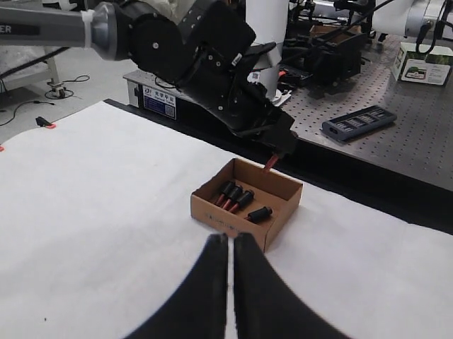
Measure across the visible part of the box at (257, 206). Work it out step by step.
True span ≈ 15.8 cm
Edge pixels: (205, 184), (287, 219)
Apparent span = √((287 - 205)² + (219 - 184)²) = 89 px
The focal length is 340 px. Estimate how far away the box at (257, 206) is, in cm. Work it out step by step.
Depth = focal length × true span / apparent span = 340 × 15.8 / 89 = 60.4 cm
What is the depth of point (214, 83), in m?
0.409
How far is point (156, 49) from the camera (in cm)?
36.5
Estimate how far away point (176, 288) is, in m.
0.496
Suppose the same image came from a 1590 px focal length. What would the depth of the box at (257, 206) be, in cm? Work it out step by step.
Depth = focal length × true span / apparent span = 1590 × 15.8 / 89 = 282.3 cm
